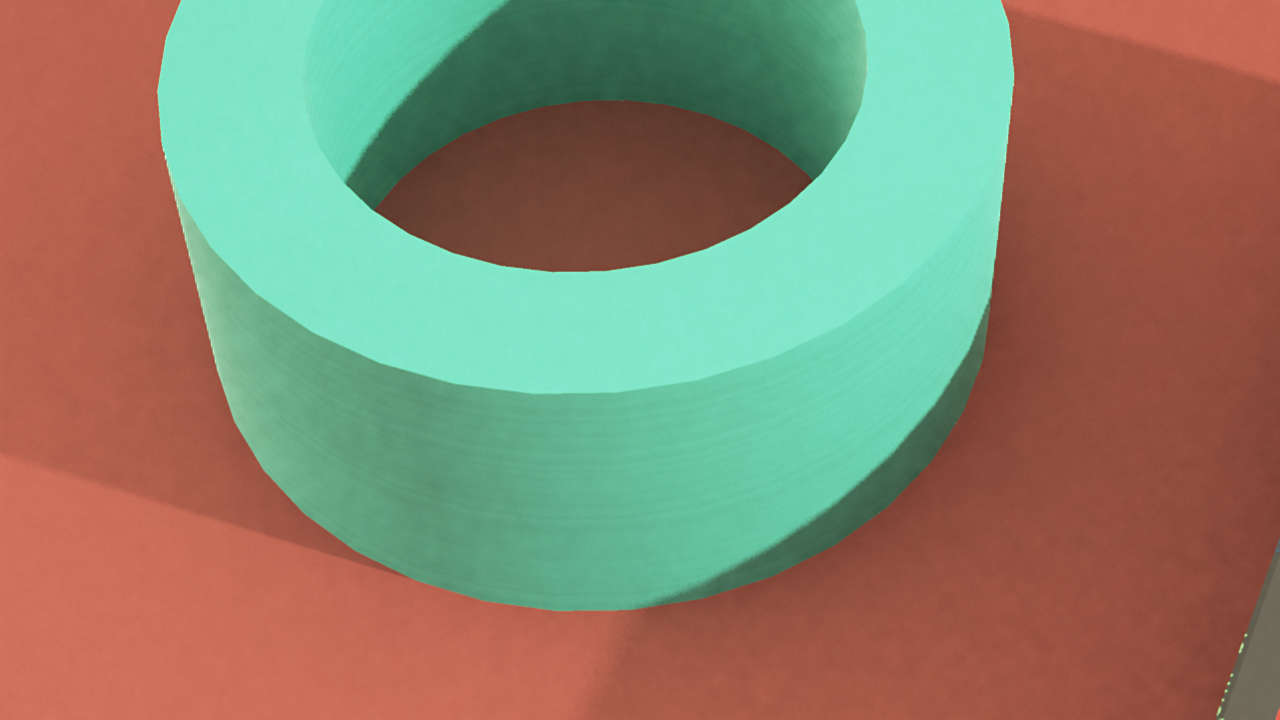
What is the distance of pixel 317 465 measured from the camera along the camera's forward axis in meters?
0.37

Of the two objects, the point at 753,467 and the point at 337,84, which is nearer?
the point at 753,467

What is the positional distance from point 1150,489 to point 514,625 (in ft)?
0.29

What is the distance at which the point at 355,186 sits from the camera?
411 mm

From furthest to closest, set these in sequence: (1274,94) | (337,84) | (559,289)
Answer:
(1274,94) → (337,84) → (559,289)

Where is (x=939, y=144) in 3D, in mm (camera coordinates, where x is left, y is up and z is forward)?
(-39, 28, 361)

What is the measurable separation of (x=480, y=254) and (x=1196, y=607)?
11.8 cm

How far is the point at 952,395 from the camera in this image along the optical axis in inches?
15.15

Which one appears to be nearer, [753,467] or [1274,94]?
[753,467]

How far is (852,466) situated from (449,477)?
5.4 centimetres

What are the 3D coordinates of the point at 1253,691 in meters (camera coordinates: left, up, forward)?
(-0.071, -0.038, 0.320)

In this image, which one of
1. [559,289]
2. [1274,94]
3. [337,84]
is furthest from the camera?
[1274,94]

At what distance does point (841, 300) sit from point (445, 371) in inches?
1.97

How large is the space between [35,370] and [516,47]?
0.09m

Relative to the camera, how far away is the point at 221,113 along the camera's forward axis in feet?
1.21

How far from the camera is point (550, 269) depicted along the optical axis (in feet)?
1.36

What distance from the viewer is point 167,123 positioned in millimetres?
368

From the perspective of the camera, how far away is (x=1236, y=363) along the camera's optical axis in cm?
39.8

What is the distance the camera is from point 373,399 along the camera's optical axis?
1.145 feet

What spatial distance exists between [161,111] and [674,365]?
0.08m

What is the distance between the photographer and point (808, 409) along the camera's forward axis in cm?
35.3

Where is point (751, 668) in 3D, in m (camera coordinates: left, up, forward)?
(-0.015, -0.041, 0.369)
